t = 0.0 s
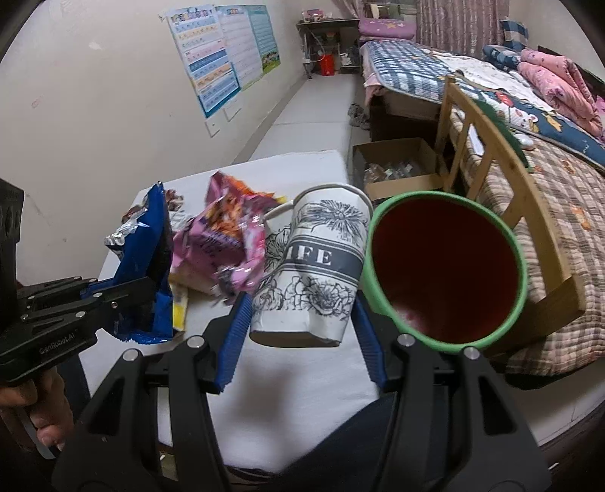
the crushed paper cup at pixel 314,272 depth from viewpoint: 10.4 cm.
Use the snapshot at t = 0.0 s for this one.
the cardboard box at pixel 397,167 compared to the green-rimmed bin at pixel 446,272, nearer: The green-rimmed bin.
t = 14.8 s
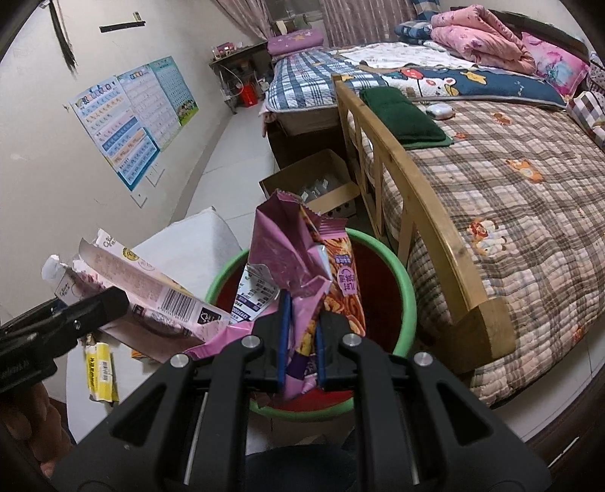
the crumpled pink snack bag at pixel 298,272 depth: 11.6 cm.
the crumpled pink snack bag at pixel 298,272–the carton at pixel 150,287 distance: 11.1 cm.
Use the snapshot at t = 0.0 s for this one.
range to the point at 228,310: 28.9 cm.
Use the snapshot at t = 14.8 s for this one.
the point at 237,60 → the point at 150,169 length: 199.6 cm.
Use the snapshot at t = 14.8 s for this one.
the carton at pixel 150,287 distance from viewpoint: 14.0 cm.
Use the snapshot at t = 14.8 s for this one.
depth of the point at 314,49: 176.7 cm.
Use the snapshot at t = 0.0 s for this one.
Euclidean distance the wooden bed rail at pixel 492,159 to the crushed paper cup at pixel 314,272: 50.7 cm.
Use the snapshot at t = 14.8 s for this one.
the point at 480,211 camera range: 31.5 cm.
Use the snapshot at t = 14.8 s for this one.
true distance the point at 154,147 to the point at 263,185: 86.1 cm.
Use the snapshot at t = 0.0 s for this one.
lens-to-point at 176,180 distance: 51.1 cm.
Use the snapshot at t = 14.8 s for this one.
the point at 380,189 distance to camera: 45.0 cm.
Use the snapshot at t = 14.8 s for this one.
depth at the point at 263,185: 77.7 cm.
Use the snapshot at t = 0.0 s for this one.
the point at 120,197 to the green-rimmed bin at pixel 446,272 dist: 90.5 cm.
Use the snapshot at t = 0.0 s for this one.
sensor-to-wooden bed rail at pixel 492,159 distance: 35.2 cm.
